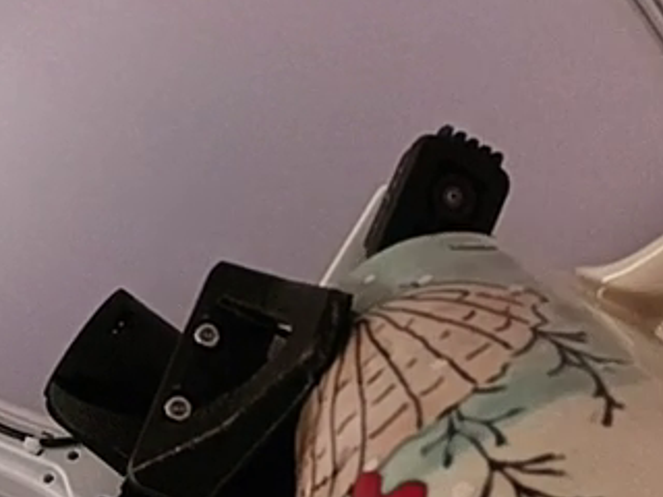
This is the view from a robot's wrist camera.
(1) Depth reading at the surface at column 274, row 143?
A) 31.3 centimeters
B) 67.8 centimeters
Solution: B
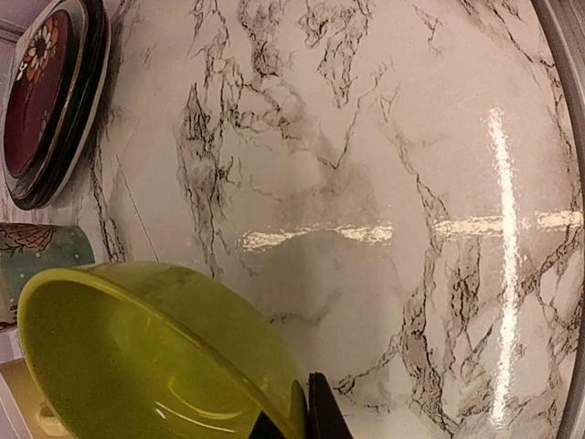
(2) Depth reading at the surface at column 397, row 258?
A) 6.5 centimeters
B) 13.9 centimeters
C) 3.0 centimeters
Solution: B
